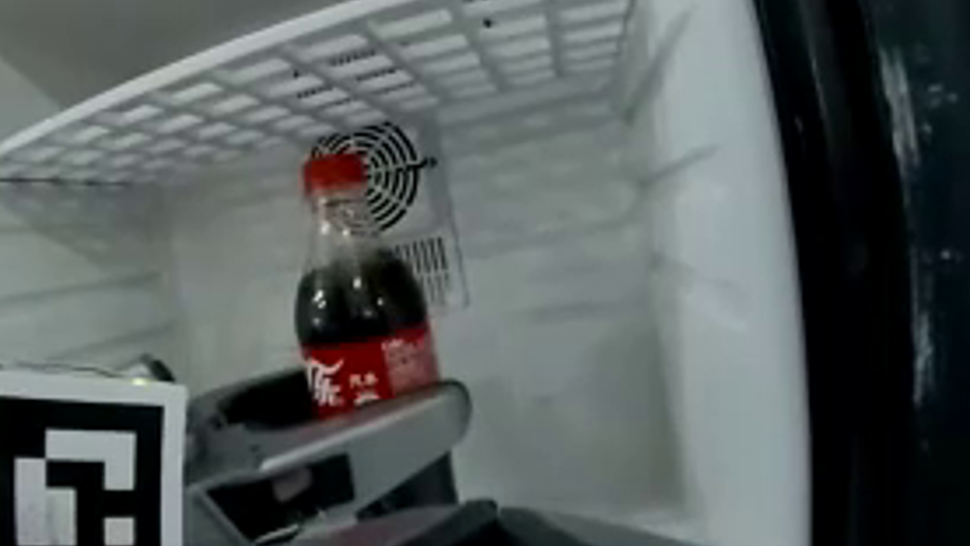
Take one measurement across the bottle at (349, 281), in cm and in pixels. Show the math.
Actual size ~ 5.1 cm
Opposite edges: (300, 291), (410, 269)
Size in pixels = sqrt((410 - 300)**2 + (291 - 269)**2) = 112 px
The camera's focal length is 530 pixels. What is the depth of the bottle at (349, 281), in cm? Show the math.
Depth = focal length * actual size / size in pixels = 530 * 5.1 / 112 = 24.1 cm
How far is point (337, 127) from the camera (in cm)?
32.8
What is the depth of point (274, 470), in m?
0.17
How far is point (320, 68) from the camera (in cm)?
22.0
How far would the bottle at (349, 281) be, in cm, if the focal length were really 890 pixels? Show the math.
Depth = focal length * actual size / size in pixels = 890 * 5.1 / 112 = 40.5 cm
